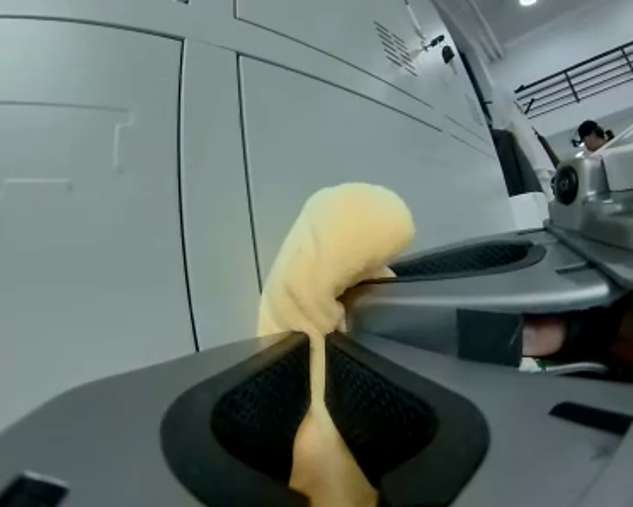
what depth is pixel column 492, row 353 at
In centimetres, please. About 6.8 cm.
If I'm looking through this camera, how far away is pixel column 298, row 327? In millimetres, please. About 113 mm.
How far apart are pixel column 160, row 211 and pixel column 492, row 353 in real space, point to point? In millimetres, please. About 123 mm.
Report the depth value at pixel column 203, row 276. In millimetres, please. About 99 mm.
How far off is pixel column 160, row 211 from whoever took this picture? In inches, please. About 3.5 in.
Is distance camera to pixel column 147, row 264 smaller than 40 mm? No.
